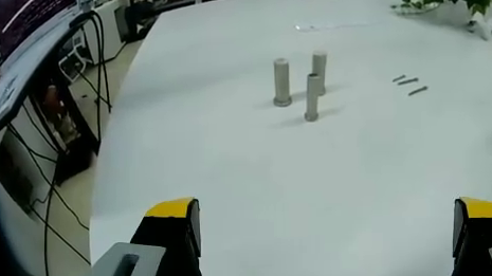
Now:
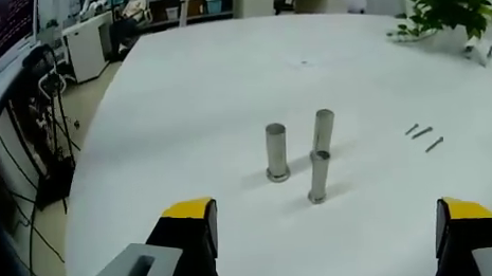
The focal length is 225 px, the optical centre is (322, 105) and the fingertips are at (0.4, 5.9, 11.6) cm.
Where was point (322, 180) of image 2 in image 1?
[314, 100]
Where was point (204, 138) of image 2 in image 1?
[223, 81]
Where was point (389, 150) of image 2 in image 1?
[377, 91]
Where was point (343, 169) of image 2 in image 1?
[336, 100]
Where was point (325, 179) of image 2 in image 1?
[317, 100]
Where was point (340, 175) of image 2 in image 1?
[333, 103]
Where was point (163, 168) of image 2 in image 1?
[187, 104]
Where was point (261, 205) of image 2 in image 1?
[266, 122]
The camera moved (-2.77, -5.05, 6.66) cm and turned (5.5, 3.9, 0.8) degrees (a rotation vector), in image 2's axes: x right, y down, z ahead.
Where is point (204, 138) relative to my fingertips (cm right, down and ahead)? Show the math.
In image 1: (223, 81)
Lens distortion: too large to triangulate
Depth by eye ≈ 27.2 cm
Right of the camera ≈ -15.8 cm
Down from the camera ≈ 4.4 cm
Offset = (right, down, depth) − fingertips = (-15.8, 4.4, 27.2) − (0.4, 5.9, 11.6) = (-16.2, -1.5, 15.6) cm
Between the fingers? no
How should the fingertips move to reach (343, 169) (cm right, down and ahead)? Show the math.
In image 1: (336, 100)
Lens distortion: small
Without the rotation = (336, 100) rotated by (-5.5, -3.9, -0.8) degrees = (321, 122)
Parallax in y = 122 − 169 = -47 px
Pixels from centre = 122 − 105 = 17 px
Depth = (focal length × move down − pixels from centre × move ahead) ÷ parallax = (225 × (-5.05) − 17 × 6.66) ÷ (-47) = (-1136.25 − 113.22) ÷ (-47) = -1249.47 ÷ (-47) = 26.6 cm
Right of the camera ≈ 2.6 cm
Down from the camera ≈ 7.9 cm
Offset = (right, down, depth) − fingertips = (2.6, 7.9, 26.6) − (0.4, 5.9, 11.6) = (2.2, 2.0, 15.0) cm
Between the fingers? no
